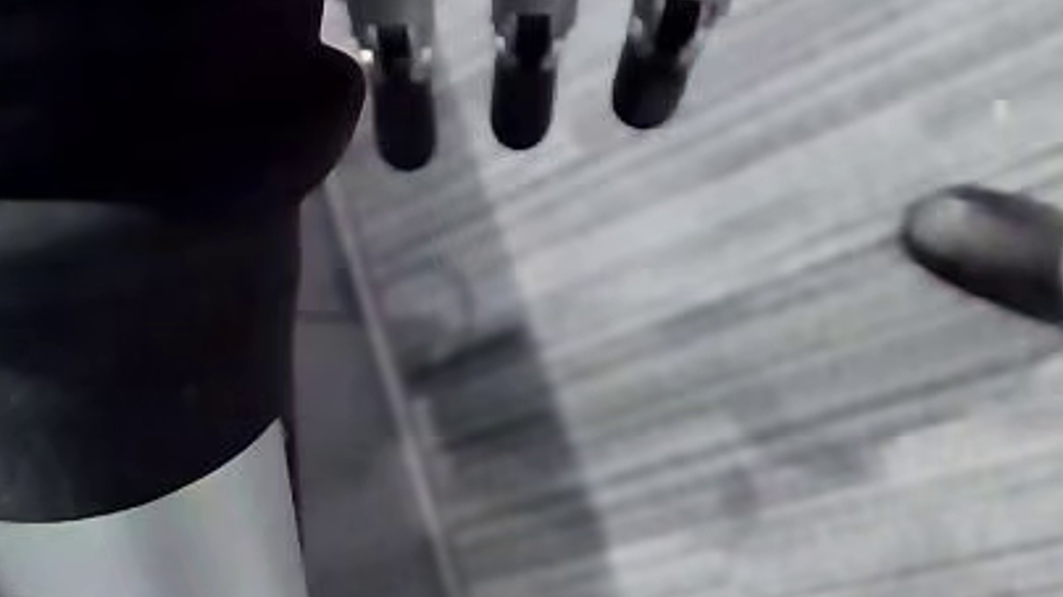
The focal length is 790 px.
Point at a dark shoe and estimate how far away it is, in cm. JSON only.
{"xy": [985, 240], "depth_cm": 49.8}
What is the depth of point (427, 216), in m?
0.696
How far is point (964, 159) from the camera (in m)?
0.529
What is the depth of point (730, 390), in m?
0.585
